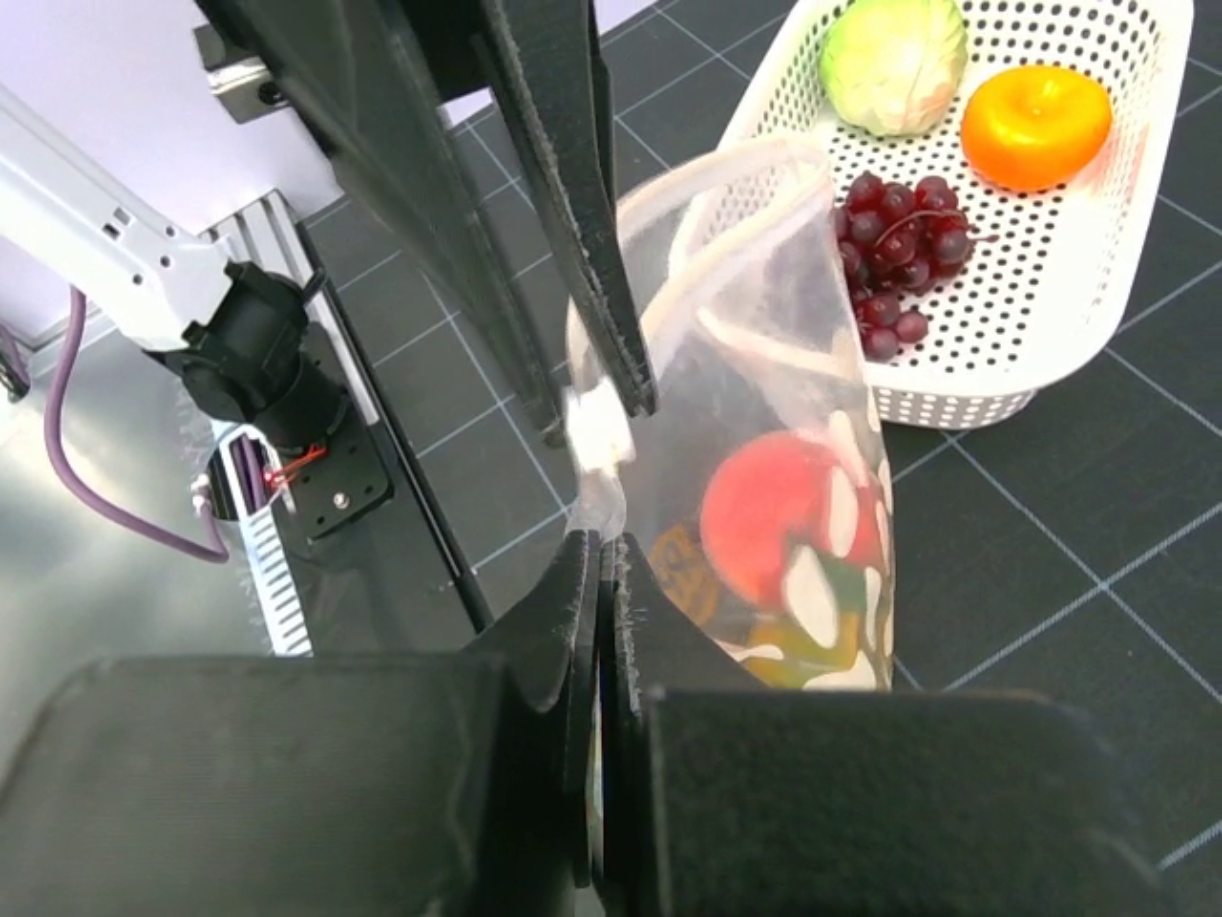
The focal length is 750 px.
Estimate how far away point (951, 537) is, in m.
0.413
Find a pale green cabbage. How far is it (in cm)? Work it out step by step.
Pixel: (894, 58)
Edges: (820, 68), (965, 68)
Apparent size = 965 - 820 = 145 px
Real size ≈ 9.6 cm
Distance = focal length * real size / apparent size = 750 * 9.6 / 145 = 49.7 cm
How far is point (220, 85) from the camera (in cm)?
14.2
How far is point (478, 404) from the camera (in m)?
0.548
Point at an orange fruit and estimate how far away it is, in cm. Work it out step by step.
Pixel: (1035, 125)
Edges: (1036, 65), (1036, 191)
Apparent size = 191 - 65 = 126 px
Real size ≈ 7.9 cm
Distance = focal length * real size / apparent size = 750 * 7.9 / 126 = 47.0 cm
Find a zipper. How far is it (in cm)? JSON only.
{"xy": [604, 430], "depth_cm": 12.8}
